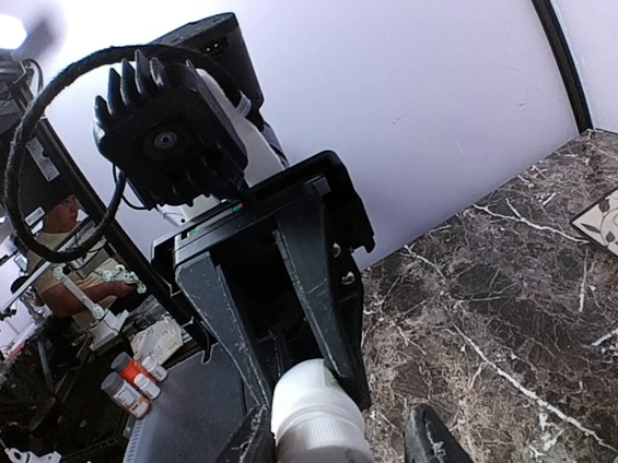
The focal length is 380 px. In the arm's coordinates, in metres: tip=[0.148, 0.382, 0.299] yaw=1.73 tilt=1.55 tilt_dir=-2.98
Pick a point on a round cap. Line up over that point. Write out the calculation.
Round cap: pixel (324, 447)
Spot straight below the gripper: (341, 422)
Offset right in the image ≈ -0.003 m
Offset up in the image ≈ -0.011 m
Image right, in the arm's axes = (cos(yaw), sin(yaw)) = (cos(1.73), sin(1.73)) = (-0.159, 0.987)
Image up, in the arm's axes = (-sin(yaw), cos(yaw)) = (-0.987, -0.159)
Move = offset right × image right + offset up × image up = -0.003 × (-0.159, 0.987) + (-0.011) × (-0.987, -0.159) = (0.011, -0.001) m
Target = tip + move = (0.148, 0.382) + (0.011, -0.001) = (0.159, 0.381) m
Distance to move = √(0.011² + (-0.001)²) = 0.011 m
Lined up before the move (within 0.02 m)? 0.011 < 0.02, so yes
